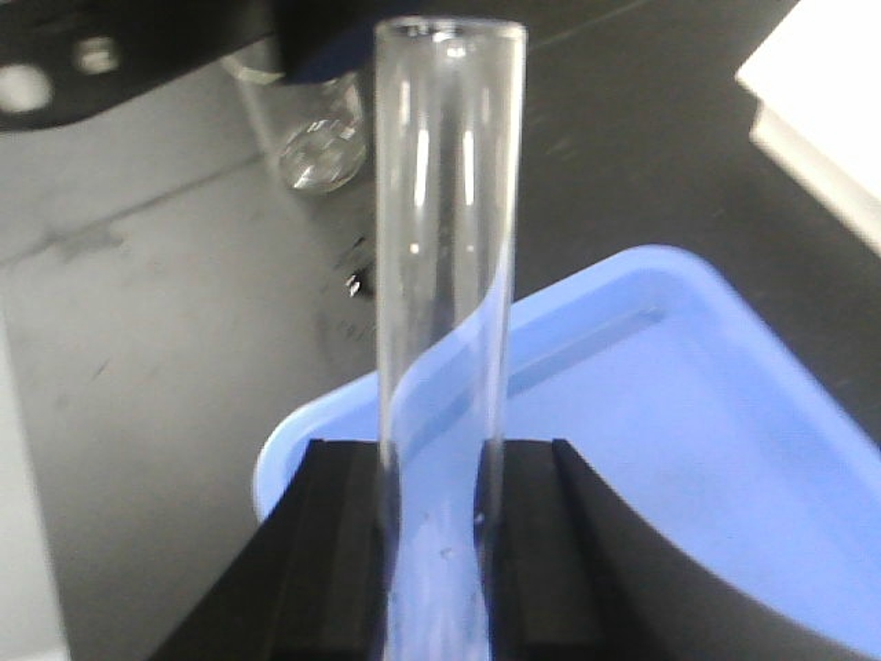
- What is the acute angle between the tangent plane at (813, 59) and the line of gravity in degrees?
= 12
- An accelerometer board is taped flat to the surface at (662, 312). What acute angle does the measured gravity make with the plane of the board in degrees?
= 52
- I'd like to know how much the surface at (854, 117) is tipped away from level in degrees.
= 32
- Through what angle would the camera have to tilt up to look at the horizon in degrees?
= 60
